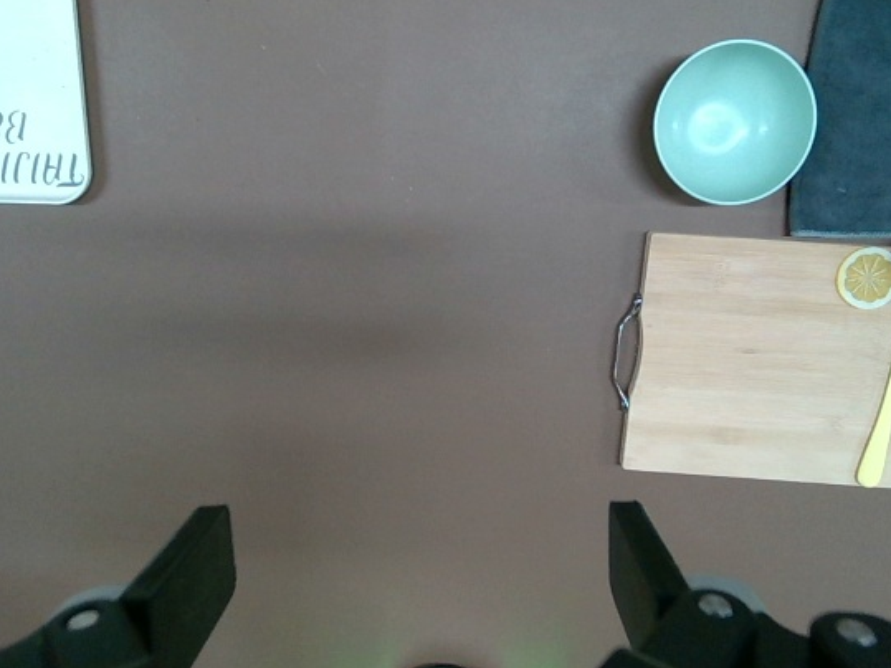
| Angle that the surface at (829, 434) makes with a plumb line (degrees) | 89 |
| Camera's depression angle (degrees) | 73 |
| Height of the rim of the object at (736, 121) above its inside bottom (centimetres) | 3.6 |
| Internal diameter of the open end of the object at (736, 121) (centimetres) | 12.1 |
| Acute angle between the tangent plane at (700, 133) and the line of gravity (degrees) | 86 |
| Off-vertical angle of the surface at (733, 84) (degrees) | 67 |
